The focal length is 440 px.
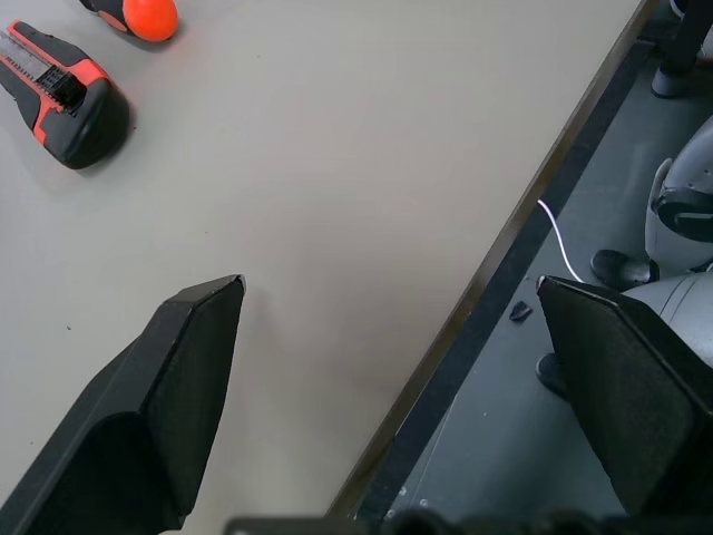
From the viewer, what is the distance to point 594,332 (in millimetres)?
80

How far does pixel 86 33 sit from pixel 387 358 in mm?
217

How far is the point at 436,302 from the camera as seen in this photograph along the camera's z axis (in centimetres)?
10.6

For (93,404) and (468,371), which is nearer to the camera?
(93,404)

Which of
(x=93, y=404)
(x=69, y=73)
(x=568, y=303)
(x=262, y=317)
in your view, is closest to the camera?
(x=93, y=404)

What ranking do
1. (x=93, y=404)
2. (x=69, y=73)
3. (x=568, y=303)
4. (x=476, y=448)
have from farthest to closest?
(x=476, y=448)
(x=69, y=73)
(x=568, y=303)
(x=93, y=404)

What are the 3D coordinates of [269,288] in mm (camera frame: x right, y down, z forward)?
(-23, 5, 119)

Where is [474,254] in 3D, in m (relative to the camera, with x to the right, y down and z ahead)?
(0.030, -0.004, 0.109)

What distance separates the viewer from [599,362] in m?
0.08

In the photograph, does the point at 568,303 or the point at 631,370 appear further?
the point at 568,303

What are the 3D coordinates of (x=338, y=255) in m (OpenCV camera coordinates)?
(-0.004, -0.004, 0.117)

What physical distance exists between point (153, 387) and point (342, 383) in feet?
0.17

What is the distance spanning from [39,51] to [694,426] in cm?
24.8

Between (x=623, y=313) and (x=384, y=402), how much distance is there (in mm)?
52

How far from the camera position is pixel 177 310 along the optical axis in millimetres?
74

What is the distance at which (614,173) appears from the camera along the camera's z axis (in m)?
0.91

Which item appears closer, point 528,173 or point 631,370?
point 631,370

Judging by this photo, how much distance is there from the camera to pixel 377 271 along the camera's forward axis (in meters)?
0.11

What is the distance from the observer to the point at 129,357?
65 millimetres

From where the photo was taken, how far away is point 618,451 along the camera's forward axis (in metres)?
0.07

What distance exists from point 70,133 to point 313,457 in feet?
0.47

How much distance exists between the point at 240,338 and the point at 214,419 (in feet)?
0.10

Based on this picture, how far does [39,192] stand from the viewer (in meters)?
0.17
